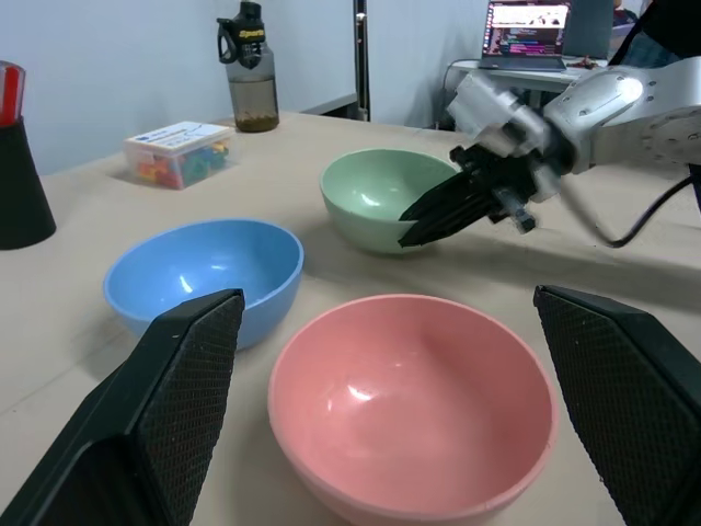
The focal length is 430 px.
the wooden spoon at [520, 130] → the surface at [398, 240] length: wooden spoon not visible
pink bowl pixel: [411, 400]
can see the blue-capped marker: 0
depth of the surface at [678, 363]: 0.064 m
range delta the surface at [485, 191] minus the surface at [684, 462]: 0.266 m
